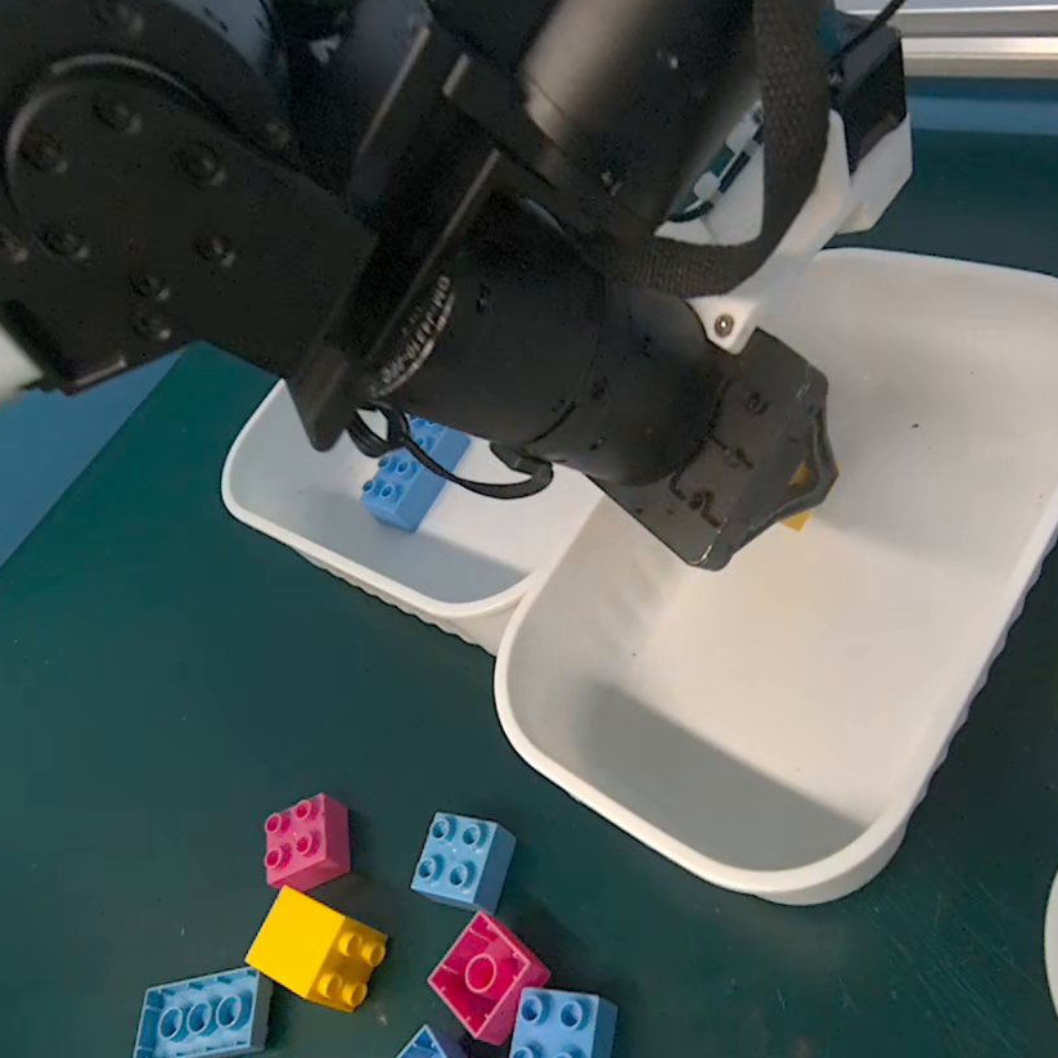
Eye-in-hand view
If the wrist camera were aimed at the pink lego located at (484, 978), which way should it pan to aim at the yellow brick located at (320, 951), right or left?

left

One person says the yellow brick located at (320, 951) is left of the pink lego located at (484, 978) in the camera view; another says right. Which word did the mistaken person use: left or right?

right

